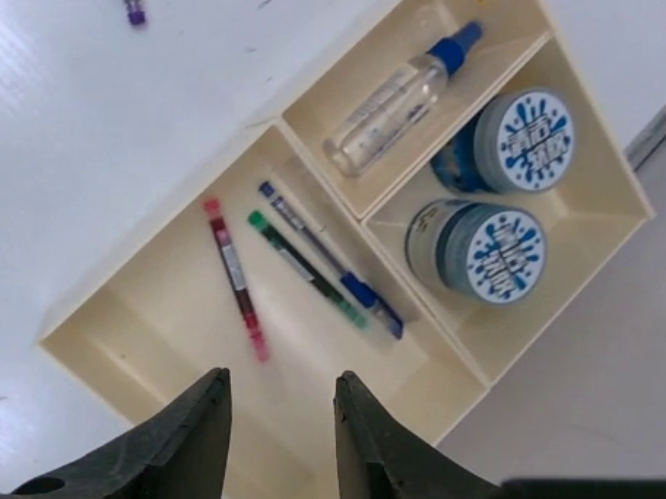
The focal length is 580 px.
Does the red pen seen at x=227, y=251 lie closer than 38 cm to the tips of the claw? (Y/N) Y
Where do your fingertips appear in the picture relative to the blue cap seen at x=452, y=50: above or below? below
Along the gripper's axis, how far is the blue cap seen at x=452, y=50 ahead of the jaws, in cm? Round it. 28 cm
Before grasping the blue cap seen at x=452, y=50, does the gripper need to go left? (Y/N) N
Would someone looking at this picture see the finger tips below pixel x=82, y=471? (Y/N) N
